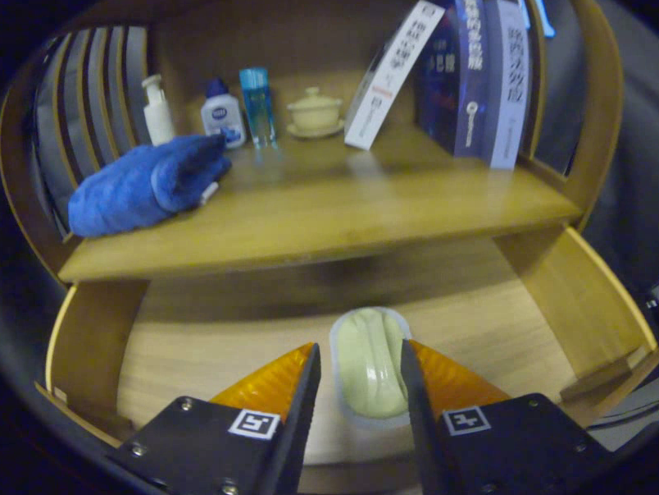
Which is farther out, the white book seen at 393,74 or the pulled-out drawer seen at 561,291?
=> The more distant is the white book.
Estimate the camera's range to the countertop seen at 340,226. Roughly is fine.
=> Somewhere near 0.18 metres.
I'd like the distance from the camera to the saucer seen at 316,134. Roughly is fine.
=> Maybe 0.33 metres.
Estimate the real-world distance between the white book seen at 393,74 and the blue cap seen at 215,88. Roughly is fine.
=> ~0.25 metres
Quick one: how much further out is pixel 216,135 than the folded blue towel seen at 147,185? Roughly is fine.
=> Something like 0.09 metres.
is the white pump bottle seen at 157,111 closer than 0.14 metres to the camera
Answer yes or no.
=> No
Order the blue cap seen at 215,88 and pixel 389,84 by distance to the camera: which is closest?
=> Pixel 389,84 is closer to the camera.
